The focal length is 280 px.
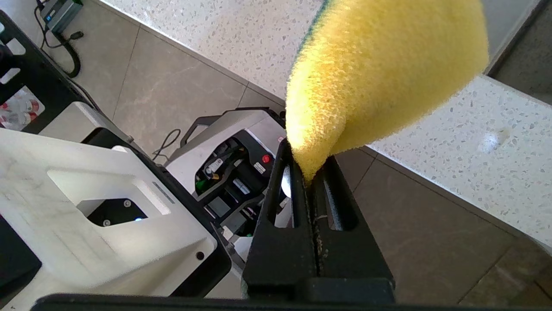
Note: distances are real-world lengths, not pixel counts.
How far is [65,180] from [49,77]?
0.881 feet

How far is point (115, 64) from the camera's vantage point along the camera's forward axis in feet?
5.089

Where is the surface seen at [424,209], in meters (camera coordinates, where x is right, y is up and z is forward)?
(0.613, -0.225, 1.123)

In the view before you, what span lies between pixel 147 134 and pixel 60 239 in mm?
1516

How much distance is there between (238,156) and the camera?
114.8 cm

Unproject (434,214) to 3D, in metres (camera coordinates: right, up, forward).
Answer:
(0.652, -0.243, 1.114)

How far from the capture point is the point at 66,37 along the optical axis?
1631 mm

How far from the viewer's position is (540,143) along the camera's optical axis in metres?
0.237

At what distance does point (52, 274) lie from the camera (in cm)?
14.6

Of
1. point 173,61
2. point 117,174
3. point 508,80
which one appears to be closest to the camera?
point 117,174

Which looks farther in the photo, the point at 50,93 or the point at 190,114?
the point at 190,114

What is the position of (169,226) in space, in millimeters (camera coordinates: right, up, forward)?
(-119, -81, 312)

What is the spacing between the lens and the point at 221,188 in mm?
1069

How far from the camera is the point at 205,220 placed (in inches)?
17.15

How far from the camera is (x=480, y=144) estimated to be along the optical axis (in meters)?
0.251

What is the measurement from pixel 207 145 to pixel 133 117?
27.60 inches

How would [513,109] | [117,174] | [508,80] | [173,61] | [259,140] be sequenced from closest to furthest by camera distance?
1. [513,109]
2. [117,174]
3. [508,80]
4. [259,140]
5. [173,61]

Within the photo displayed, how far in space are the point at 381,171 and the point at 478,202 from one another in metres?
0.925

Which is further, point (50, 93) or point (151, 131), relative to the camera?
point (151, 131)

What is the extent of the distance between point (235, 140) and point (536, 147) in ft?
3.180

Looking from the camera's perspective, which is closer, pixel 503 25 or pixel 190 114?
pixel 503 25

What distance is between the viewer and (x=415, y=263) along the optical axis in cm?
116.0

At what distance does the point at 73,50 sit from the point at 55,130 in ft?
5.309
